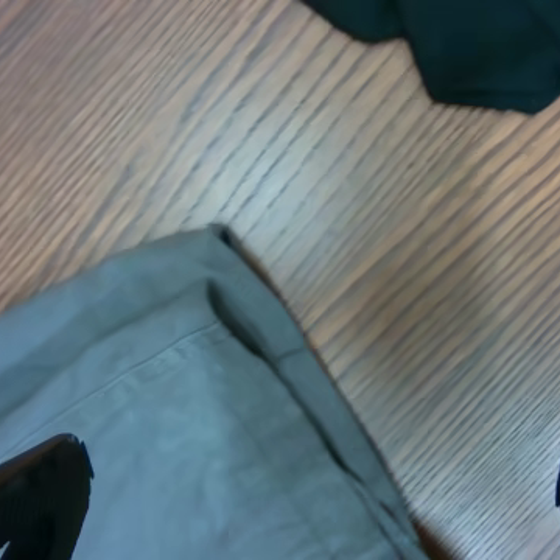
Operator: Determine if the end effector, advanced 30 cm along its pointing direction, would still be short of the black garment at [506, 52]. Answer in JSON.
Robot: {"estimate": false}
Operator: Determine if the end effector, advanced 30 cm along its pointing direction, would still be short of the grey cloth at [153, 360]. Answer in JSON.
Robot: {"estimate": false}
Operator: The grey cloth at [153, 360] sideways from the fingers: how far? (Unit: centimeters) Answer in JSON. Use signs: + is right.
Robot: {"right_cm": -9}
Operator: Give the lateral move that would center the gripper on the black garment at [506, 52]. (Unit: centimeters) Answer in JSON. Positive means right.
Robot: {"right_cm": 8}
